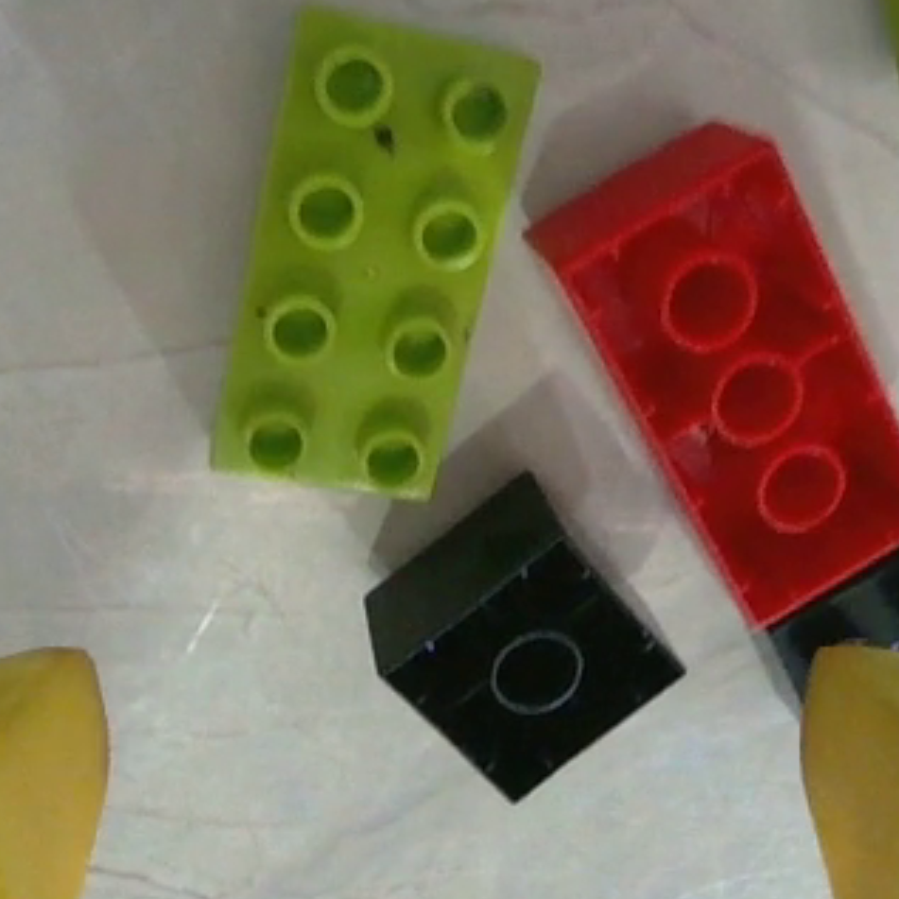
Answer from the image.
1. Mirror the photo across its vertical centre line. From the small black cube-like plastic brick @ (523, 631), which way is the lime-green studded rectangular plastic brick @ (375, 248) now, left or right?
right
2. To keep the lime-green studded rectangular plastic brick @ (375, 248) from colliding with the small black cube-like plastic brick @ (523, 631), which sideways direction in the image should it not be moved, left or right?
right
